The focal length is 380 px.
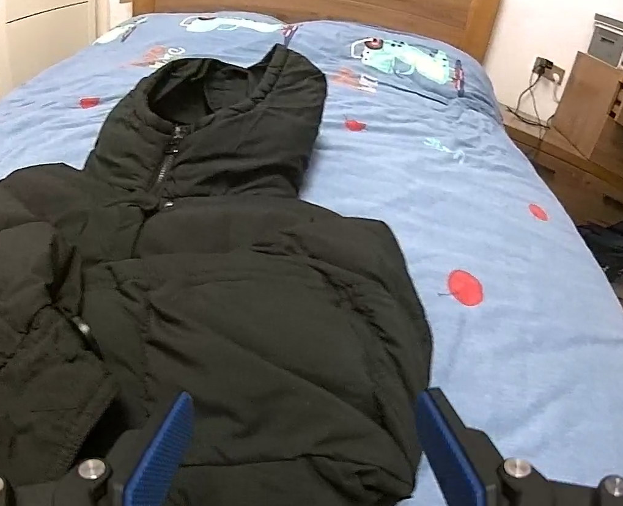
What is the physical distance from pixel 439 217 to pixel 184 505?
0.437 m

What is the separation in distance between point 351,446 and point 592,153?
5.178ft

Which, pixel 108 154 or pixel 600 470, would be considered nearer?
pixel 600 470

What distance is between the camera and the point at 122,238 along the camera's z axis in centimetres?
30.9

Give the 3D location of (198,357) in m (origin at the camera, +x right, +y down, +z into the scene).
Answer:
(-0.055, 0.049, 0.170)

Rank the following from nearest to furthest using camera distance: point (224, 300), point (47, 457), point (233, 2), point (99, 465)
point (99, 465) < point (47, 457) < point (224, 300) < point (233, 2)

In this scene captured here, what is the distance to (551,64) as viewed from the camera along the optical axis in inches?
51.04

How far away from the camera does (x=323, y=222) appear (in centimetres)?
28.8

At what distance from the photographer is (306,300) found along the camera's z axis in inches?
8.21

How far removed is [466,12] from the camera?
1.223 m

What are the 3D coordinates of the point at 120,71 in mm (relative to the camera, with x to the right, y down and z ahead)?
(-484, -483, 801)

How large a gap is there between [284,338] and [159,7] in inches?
70.53

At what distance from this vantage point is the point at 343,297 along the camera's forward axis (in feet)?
0.737

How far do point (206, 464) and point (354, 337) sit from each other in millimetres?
102

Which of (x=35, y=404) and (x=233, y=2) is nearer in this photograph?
(x=35, y=404)

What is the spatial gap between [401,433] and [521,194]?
0.579 meters

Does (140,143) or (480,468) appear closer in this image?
(480,468)

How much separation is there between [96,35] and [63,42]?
277mm

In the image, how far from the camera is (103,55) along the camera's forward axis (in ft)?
3.018

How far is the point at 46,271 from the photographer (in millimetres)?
169

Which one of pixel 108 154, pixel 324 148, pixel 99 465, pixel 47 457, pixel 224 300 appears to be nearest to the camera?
pixel 99 465

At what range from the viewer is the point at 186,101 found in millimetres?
500

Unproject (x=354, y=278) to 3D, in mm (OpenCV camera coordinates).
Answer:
(28, 16, 238)
